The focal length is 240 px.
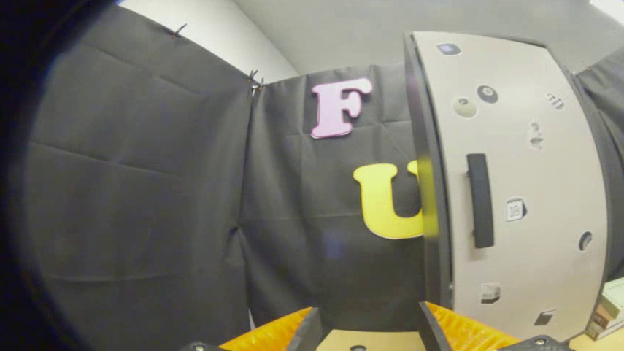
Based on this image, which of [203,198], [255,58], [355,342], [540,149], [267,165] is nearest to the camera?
[540,149]

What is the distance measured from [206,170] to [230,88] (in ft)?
1.777

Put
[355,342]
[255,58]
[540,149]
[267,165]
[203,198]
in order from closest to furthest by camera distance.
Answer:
[540,149], [355,342], [203,198], [267,165], [255,58]

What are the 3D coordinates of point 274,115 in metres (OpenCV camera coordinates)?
(-0.208, -0.349, 1.172)

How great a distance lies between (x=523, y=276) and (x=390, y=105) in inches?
36.33

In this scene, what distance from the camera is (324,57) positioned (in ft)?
8.188

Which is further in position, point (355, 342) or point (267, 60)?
point (267, 60)

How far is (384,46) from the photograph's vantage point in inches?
83.68

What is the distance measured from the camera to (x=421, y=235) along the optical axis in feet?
2.348

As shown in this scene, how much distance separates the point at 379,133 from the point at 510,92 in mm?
645

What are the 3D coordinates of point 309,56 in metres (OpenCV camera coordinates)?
(-0.123, -1.631, 2.511)

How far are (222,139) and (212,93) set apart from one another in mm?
272

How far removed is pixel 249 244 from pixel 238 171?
0.384 m

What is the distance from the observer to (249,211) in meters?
1.010

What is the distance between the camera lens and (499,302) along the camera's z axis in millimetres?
224

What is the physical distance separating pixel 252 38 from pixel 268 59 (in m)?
0.339

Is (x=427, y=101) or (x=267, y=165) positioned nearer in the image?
(x=427, y=101)

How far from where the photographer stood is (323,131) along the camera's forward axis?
3.382ft

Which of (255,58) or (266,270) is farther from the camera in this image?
(255,58)

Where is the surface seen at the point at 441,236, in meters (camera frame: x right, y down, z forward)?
(0.195, 0.106, 0.303)

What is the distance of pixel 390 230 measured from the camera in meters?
0.769

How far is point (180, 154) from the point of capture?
82.0 cm

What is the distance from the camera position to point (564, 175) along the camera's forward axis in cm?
21.8
